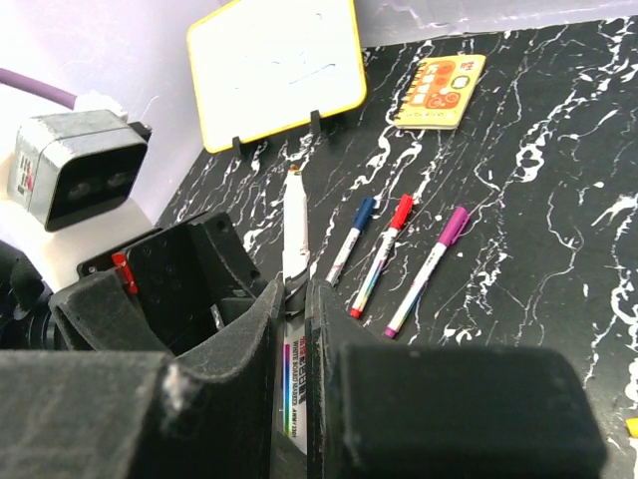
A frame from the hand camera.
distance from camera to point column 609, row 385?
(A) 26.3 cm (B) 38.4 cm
A

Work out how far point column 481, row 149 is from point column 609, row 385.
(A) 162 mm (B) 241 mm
B

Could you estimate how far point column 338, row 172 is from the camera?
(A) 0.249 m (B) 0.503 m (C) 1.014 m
B

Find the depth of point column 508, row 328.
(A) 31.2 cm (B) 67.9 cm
A

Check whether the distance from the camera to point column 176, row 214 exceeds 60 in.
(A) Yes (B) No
B

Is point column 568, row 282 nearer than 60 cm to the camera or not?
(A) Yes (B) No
A

